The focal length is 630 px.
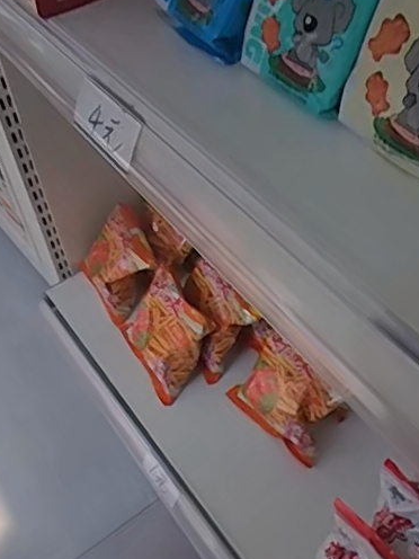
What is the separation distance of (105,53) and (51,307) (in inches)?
21.20

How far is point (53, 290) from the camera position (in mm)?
960

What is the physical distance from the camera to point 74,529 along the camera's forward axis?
0.873m

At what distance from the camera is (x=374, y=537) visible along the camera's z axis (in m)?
0.614

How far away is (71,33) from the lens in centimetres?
51.1

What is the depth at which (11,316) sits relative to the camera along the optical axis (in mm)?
1059

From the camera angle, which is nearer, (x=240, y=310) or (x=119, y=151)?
(x=119, y=151)

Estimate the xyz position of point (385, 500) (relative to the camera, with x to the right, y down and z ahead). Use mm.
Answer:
(179, 225, 646)

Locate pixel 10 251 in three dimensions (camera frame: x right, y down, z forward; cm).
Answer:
(-35.4, -4.9, 111.5)

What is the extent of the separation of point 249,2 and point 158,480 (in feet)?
1.923

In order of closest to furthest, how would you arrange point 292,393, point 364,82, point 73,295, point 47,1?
1. point 364,82
2. point 47,1
3. point 292,393
4. point 73,295

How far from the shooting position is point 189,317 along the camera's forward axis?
79.7 centimetres

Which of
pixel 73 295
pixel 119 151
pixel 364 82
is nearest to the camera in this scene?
pixel 364 82

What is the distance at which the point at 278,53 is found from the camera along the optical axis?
1.305 feet

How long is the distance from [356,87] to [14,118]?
53.5 centimetres

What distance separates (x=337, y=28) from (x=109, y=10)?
0.714ft

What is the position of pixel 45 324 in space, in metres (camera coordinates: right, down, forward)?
(-0.260, 0.071, 0.995)

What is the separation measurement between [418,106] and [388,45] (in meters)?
0.038

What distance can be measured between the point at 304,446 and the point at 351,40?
526 mm

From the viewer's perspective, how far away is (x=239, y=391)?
831 millimetres

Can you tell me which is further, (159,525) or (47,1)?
(159,525)

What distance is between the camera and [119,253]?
0.887 meters

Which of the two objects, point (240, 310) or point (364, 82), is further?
point (240, 310)
